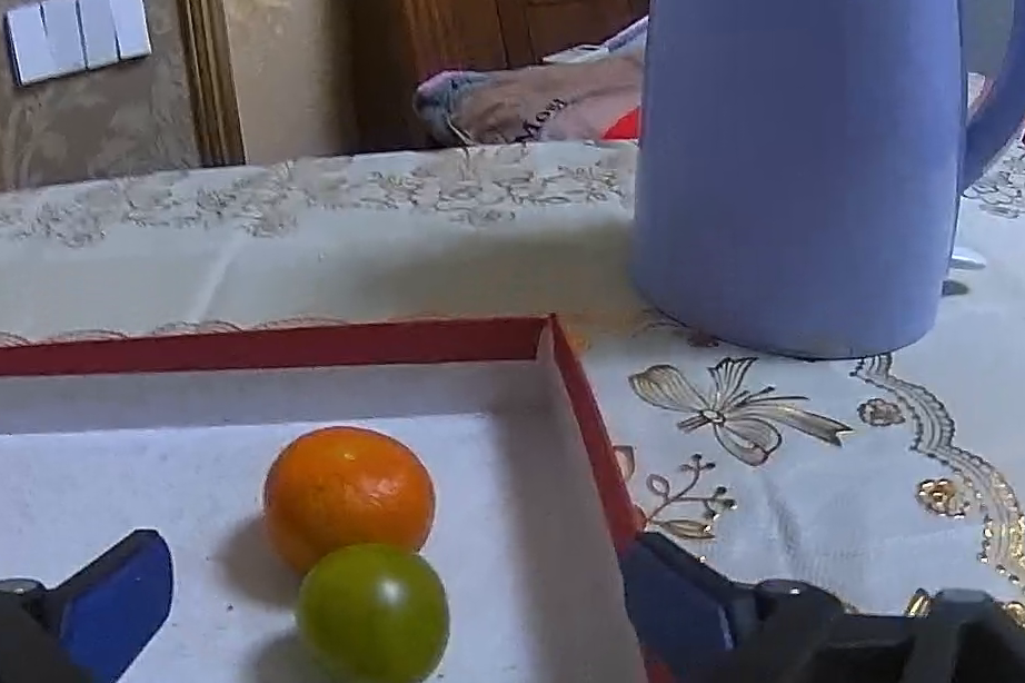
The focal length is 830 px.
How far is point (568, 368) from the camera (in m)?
0.25
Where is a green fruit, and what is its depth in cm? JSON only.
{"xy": [375, 621], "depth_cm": 16.8}
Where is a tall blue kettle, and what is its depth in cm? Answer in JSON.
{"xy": [813, 145], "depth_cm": 27.3}
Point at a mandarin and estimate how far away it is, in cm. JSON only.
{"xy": [344, 486], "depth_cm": 20.0}
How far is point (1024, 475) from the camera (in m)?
0.21
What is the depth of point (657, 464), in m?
0.25
